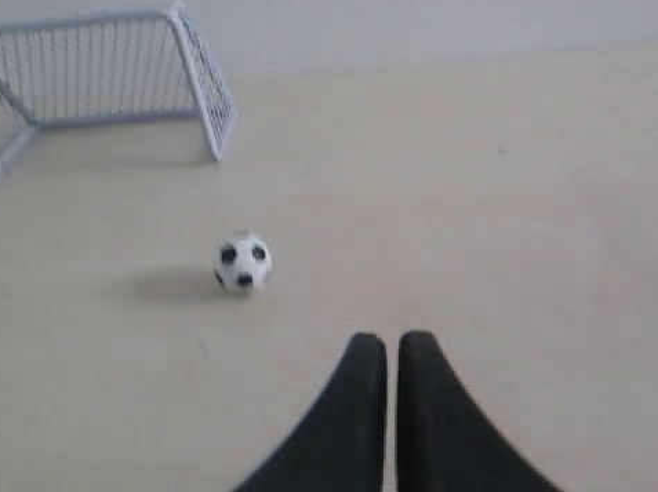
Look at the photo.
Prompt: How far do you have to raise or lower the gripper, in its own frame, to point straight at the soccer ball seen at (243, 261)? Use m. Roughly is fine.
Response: Down by 0.11 meters.

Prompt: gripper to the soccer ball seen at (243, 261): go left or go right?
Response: Left.

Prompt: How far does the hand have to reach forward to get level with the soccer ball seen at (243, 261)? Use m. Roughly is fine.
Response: Approximately 0.28 meters.

